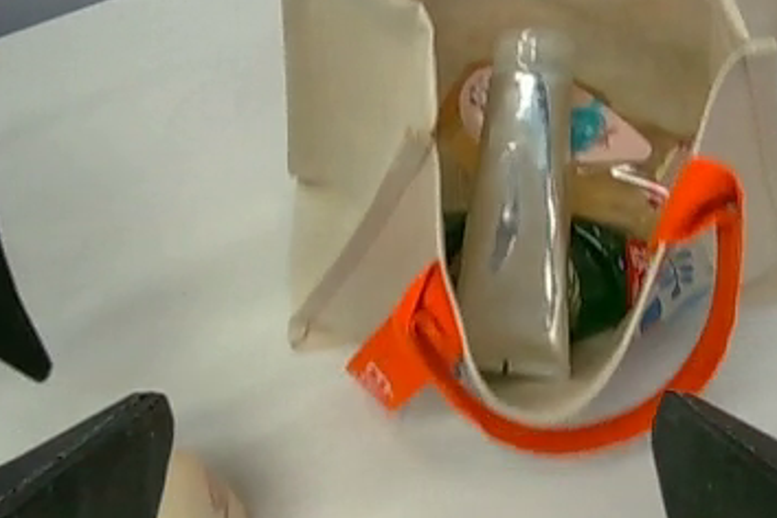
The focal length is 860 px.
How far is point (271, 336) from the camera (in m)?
0.59
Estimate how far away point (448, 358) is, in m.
0.38
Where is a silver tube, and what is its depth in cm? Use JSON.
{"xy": [519, 203], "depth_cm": 48.3}
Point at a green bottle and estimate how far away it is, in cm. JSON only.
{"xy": [611, 273], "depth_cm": 51.0}
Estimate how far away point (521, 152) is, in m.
0.49
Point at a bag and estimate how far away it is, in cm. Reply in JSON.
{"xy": [367, 73], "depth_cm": 44.4}
